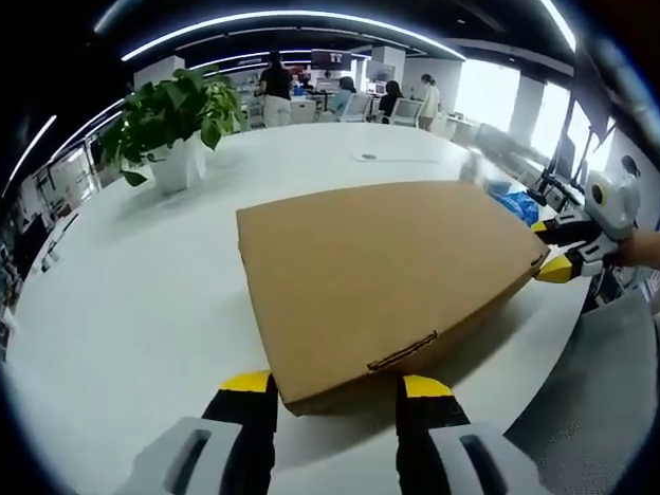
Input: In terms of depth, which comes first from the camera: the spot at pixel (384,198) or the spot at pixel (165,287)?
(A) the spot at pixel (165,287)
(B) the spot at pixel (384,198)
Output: (B) the spot at pixel (384,198)
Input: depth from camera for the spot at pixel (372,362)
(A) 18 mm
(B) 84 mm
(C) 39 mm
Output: (B) 84 mm
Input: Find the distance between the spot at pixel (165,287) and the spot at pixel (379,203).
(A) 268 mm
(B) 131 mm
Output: (A) 268 mm
